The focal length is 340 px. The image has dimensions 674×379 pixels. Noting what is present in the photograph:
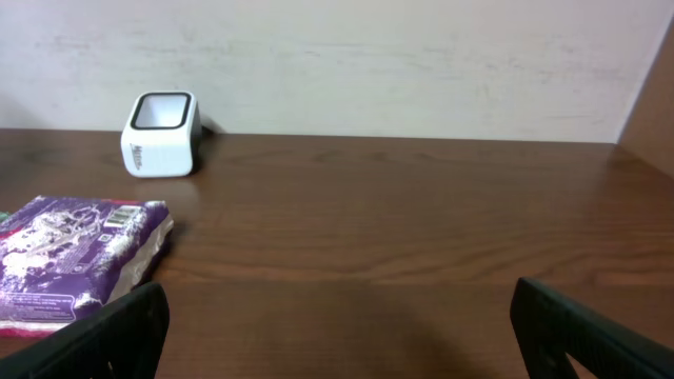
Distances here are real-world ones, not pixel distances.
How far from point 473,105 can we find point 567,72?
0.517 ft

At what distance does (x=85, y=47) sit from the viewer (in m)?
0.533

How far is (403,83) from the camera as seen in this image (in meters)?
0.570

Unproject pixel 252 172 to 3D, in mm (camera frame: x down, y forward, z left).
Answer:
(-23, 494, 118)

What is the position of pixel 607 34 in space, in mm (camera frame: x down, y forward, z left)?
(-244, 535, -432)

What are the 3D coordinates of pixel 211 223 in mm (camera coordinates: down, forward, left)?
(40, 387, 139)

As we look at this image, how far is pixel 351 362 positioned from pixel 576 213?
0.356 metres

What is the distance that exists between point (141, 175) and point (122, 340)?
448mm

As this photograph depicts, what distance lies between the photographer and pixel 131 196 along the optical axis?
1.418 feet

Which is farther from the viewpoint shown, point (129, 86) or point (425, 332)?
point (129, 86)

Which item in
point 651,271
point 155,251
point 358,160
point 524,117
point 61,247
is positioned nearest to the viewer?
point 61,247

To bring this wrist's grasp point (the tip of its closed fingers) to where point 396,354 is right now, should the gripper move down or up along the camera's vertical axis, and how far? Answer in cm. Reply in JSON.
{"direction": "down", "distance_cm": 9.1}

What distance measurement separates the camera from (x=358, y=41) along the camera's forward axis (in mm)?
535

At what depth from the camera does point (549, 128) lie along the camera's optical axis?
615mm

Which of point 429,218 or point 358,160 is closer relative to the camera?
point 429,218

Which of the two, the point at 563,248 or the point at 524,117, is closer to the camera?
the point at 563,248

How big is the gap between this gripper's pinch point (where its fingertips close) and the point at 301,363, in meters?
0.182

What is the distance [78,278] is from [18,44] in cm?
51.0

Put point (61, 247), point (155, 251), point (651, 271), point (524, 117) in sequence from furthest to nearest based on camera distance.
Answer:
point (524, 117) > point (651, 271) > point (155, 251) > point (61, 247)

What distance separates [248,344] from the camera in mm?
261

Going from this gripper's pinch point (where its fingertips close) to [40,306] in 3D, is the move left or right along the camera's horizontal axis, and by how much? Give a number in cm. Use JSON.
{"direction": "left", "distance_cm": 20.0}

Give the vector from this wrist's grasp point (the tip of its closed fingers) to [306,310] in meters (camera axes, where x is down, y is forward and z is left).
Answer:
(0.069, 0.196, 0.023)

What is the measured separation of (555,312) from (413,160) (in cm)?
47.3

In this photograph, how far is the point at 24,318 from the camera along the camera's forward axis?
23.4 cm

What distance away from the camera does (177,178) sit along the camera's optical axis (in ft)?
1.544

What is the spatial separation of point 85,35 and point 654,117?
3.015 ft

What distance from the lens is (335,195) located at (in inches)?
17.59
